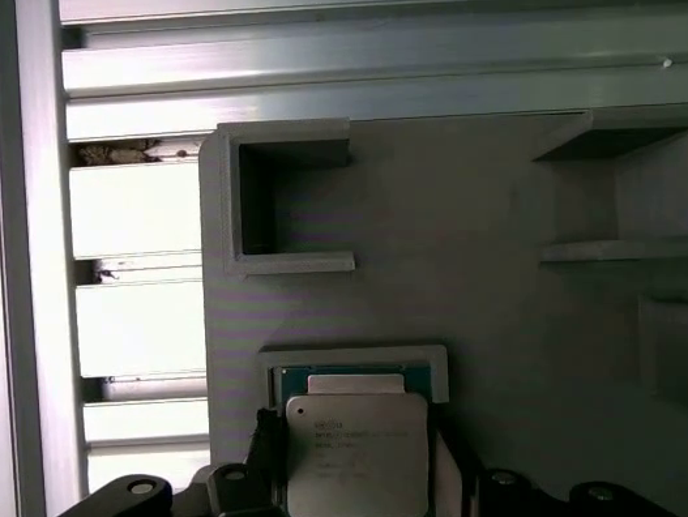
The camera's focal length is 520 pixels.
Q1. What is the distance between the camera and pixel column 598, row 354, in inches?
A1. 6.6 in

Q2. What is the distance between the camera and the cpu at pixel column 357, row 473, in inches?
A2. 6.0 in

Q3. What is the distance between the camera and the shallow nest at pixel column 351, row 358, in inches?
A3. 6.2 in

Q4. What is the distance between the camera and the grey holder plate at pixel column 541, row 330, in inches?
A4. 6.6 in

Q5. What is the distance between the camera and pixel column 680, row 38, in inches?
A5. 6.9 in

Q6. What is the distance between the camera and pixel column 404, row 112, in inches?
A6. 6.8 in

